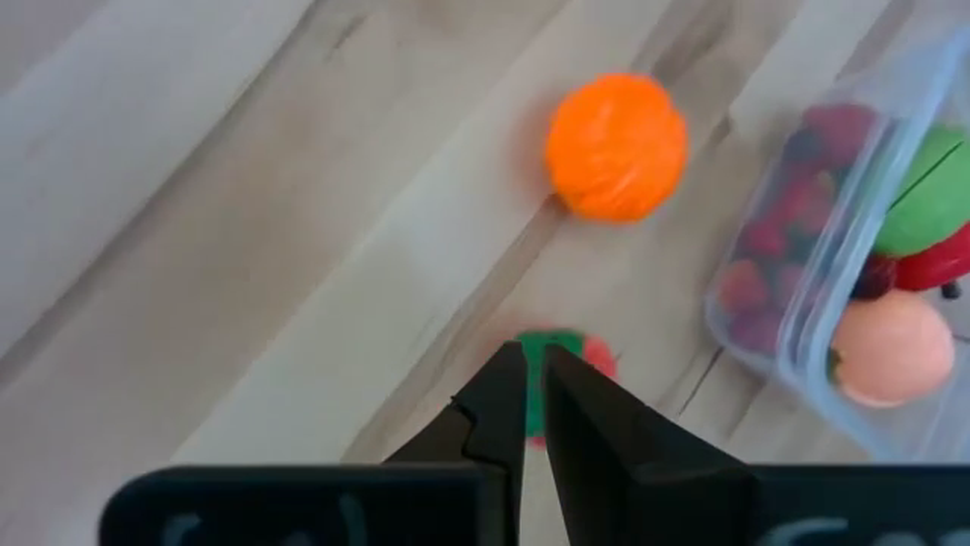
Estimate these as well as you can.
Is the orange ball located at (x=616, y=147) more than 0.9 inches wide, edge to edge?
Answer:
yes
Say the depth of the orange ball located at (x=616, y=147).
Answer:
6.3 inches
